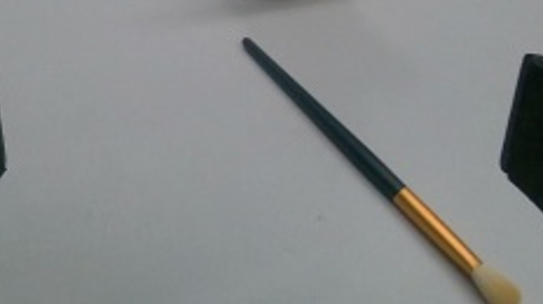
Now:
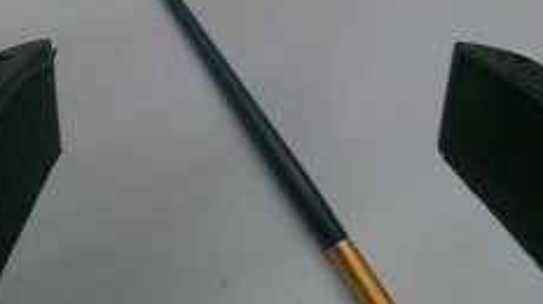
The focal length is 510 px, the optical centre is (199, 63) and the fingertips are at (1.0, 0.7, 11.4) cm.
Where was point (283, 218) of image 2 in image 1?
[354, 180]
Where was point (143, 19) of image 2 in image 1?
[234, 64]
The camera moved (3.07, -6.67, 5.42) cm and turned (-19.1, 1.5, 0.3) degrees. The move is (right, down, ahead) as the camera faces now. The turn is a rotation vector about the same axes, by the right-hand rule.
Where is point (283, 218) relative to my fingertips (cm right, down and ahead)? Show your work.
Same point in image 1: (354, 180)
Lens distortion: small
With the camera's turn undone = (354, 180) rotated by (19.1, -1.5, -0.3) degrees = (337, 7)
Parallax in y = 7 - 218 = -211 px
Pixels from centre = 7 - 63 = -56 px
Depth = (focal length · move down - pixels from centre · move ahead) / parallax = (510 · (-6.67) - (-56) · 5.42) / (-211) = (-3401.7 - (-303.52)) / (-211) = -3098.18 / (-211) = 14.7 cm
Right of the camera = (x - centre x) · depth / focal length = (283 - 199) · 14.7 / 510 = 2.4 cm
Down from the camera = (y - centre y) · depth / focal length = (218 - 63) · 14.7 / 510 = 4.5 cm
Offset = (right, down, depth) - fingertips = (2.4, 4.5, 14.7) - (1.0, 0.7, 11.4) = (1.4, 3.8, 3.3) cm
Is that point where the fingertips would close? no
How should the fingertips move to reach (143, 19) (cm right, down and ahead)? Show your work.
Same point in image 1: (234, 64)
Lens distortion: small
With the camera's turn undone = (234, 64) rotated by (19.1, -1.5, -0.3) degrees = (222, -113)
Parallax in y = -113 - 19 = -132 px
Pixels from centre = -113 - 63 = -176 px
Depth = (focal length · move down - pixels from centre · move ahead) / parallax = (510 · (-6.67) - (-176) · 5.42) / (-132) = (-3401.7 - (-953.92)) / (-132) = -2447.78 / (-132) = 18.5 cm
Right of the camera = (x - centre x) · depth / focal length = (143 - 199) · 18.5 / 510 = -2.0 cm
Down from the camera = (y - centre y) · depth / focal length = (19 - 63) · 18.5 / 510 = -1.6 cm
Offset = (right, down, depth) - fingertips = (-2.0, -1.6, 18.5) - (1.0, 0.7, 11.4) = (-3.0, -2.3, 7.1) cm
Is that point where the fingertips would close? no
